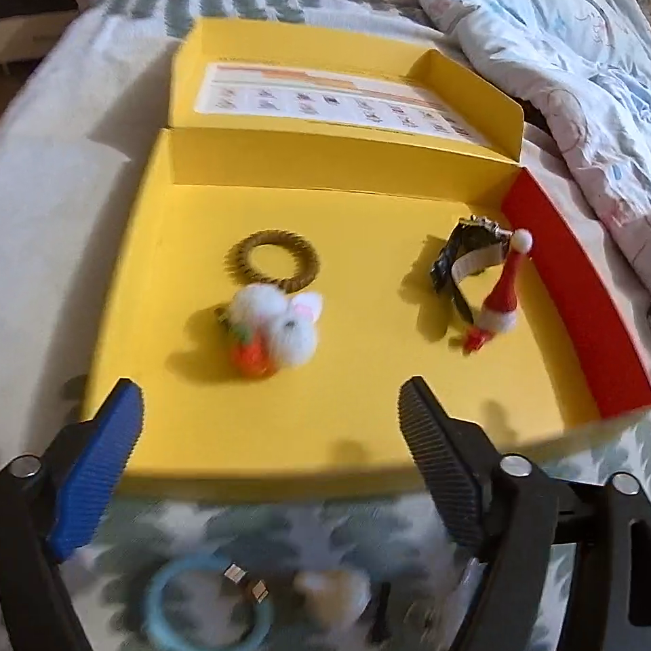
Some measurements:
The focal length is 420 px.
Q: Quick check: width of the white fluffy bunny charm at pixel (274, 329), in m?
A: Somewhere near 0.05 m.
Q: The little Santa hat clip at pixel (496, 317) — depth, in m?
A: Roughly 0.25 m from the viewpoint.
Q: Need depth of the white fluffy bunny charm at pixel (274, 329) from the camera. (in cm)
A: Estimated at 21 cm.
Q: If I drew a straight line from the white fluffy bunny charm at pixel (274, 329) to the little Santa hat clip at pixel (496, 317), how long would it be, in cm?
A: They're about 15 cm apart.
